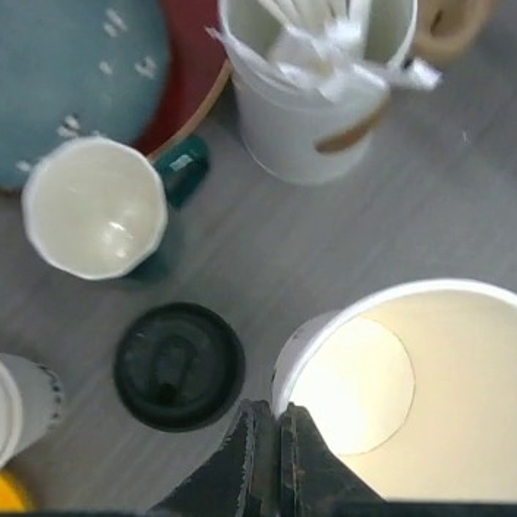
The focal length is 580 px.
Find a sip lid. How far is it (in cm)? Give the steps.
Location: (180, 358)
Endpoints: (114, 367), (243, 367)
Apparent size = 243 - 114 = 129 px
Physical size ≈ 8.6 cm
Distance = focal length * physical size / apparent size = 580 * 8.6 / 129 = 38.7 cm
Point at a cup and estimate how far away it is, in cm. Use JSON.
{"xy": [97, 196], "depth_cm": 38.9}
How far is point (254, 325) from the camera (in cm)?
44.9
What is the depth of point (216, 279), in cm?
44.9
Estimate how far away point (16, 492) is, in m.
0.403
